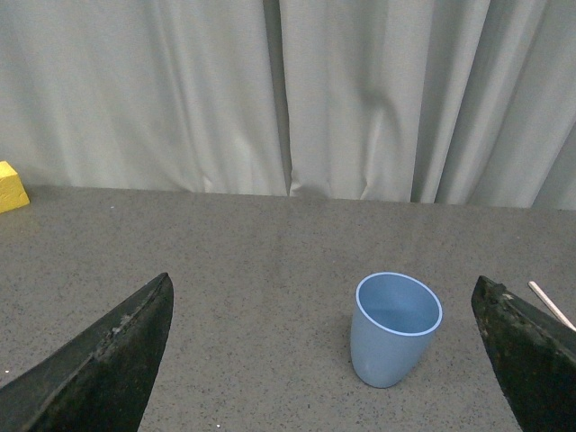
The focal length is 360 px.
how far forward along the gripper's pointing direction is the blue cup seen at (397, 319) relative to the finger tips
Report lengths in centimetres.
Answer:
19.6 centimetres.
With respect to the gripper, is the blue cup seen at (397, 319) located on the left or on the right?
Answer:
Right.
